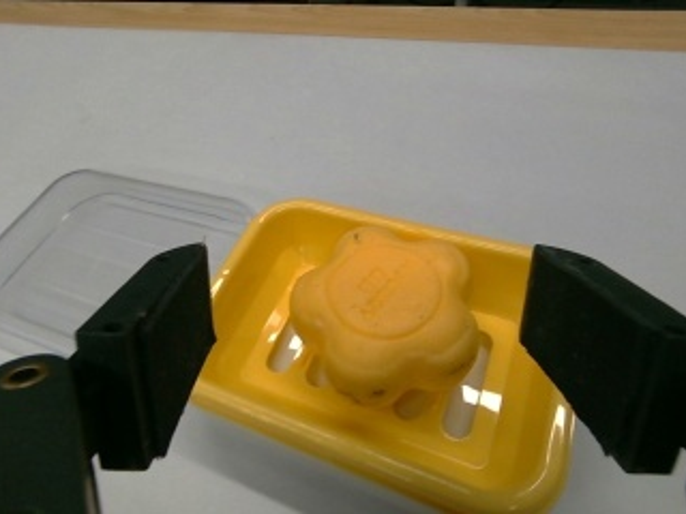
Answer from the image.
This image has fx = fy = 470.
<question>For the log: distance between the yellow soap dish at (504, 427) and the orange flower-shaped soap at (384, 311) (m)? Tell me briefly.</question>
<answer>Roughly 0.059 meters.</answer>
<question>distance camera the orange flower-shaped soap at (384, 311)
(in m) Tell me briefly.</question>
<answer>0.148 meters.</answer>
<question>Please report the distance between the lens and the yellow soap dish at (504, 427). (in m) Tell me briefly.</question>
<answer>Somewhere near 0.158 meters.</answer>
